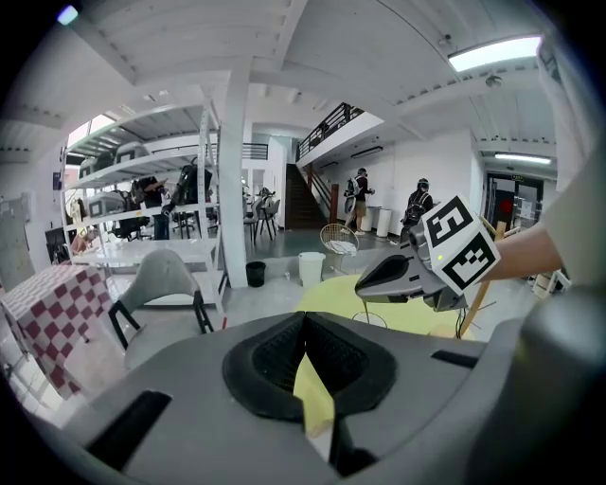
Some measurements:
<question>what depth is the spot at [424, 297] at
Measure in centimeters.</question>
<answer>approximately 13 cm</answer>
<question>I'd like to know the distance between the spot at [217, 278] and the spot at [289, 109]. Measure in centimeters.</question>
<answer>approximately 655 cm</answer>
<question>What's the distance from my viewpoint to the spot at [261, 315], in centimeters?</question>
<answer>approximately 131 cm</answer>
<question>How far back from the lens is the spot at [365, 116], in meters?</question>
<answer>approximately 2.35 m</answer>
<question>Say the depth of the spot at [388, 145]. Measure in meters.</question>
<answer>approximately 3.12 m</answer>
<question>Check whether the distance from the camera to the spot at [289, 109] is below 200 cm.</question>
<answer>no</answer>
